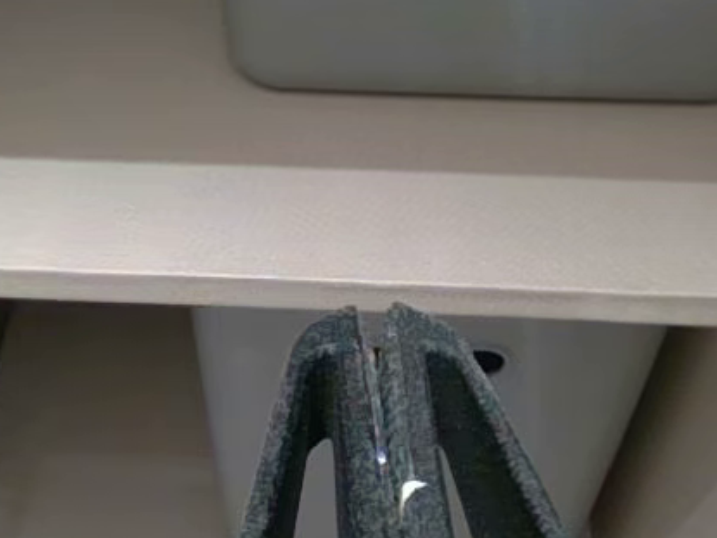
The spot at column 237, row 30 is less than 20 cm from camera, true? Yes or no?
No.
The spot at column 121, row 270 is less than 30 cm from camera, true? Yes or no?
No.
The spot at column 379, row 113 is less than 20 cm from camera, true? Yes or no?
No.
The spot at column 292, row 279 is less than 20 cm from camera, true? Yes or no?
No.
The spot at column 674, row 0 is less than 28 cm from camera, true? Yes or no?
No.
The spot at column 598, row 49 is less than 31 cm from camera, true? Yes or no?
No.
